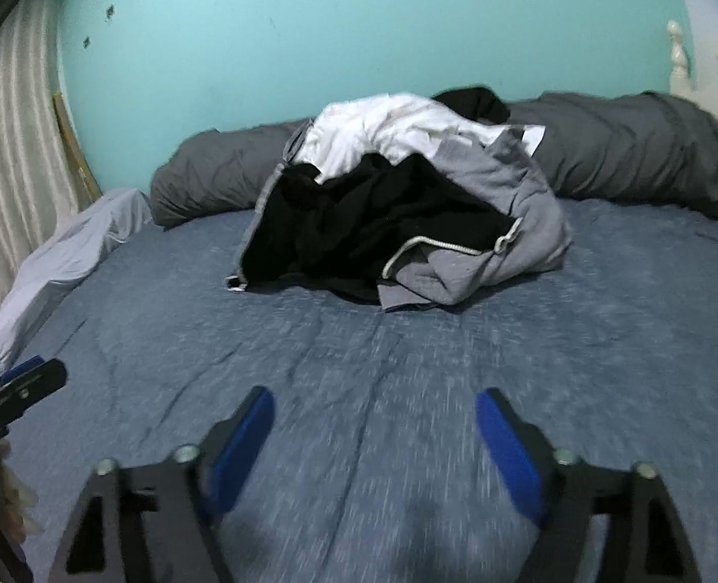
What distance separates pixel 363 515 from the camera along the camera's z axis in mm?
215

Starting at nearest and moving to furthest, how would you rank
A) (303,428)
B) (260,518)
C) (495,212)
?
(260,518) < (303,428) < (495,212)

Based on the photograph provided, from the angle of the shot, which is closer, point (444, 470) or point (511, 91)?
point (444, 470)

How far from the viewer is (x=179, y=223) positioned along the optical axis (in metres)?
0.888

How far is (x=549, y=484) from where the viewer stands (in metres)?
0.058

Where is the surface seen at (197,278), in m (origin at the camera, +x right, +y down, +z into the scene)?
(-0.335, -0.032, 0.591)

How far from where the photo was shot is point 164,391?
0.361 metres

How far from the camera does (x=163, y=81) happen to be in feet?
2.928

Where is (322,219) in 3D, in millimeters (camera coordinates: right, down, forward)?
(-52, -101, 430)

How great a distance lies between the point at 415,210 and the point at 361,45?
72.1cm

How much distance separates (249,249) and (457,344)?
1.036 ft

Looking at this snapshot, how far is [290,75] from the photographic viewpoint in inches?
32.71

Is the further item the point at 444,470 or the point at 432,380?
the point at 432,380

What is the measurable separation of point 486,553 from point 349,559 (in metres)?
0.110

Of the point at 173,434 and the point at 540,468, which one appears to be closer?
the point at 540,468

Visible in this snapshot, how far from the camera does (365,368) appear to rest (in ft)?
1.129

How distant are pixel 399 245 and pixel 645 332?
352 millimetres

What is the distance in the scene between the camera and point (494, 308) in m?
0.373

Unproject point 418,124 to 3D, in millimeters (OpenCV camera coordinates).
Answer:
(109, -323, 536)

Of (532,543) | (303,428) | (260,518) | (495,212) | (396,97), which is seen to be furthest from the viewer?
(396,97)

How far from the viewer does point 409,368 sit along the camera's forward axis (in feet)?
1.094

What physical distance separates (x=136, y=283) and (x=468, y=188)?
0.781 metres

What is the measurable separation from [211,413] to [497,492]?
31.7 centimetres
